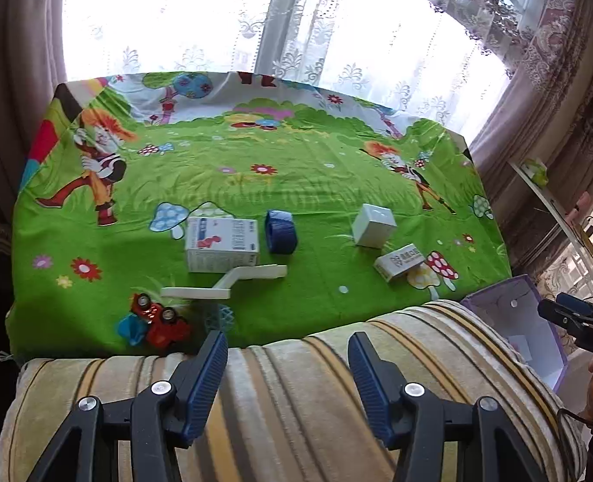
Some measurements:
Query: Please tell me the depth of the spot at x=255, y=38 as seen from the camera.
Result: 23.4 in.
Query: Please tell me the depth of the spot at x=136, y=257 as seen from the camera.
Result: 9.6 in.
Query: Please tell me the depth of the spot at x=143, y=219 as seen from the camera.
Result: 11.1 in.
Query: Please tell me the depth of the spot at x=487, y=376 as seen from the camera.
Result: 5.9 in.
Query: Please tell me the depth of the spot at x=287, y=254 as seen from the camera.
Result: 11.8 in.
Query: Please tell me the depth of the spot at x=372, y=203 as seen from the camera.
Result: 16.4 in.
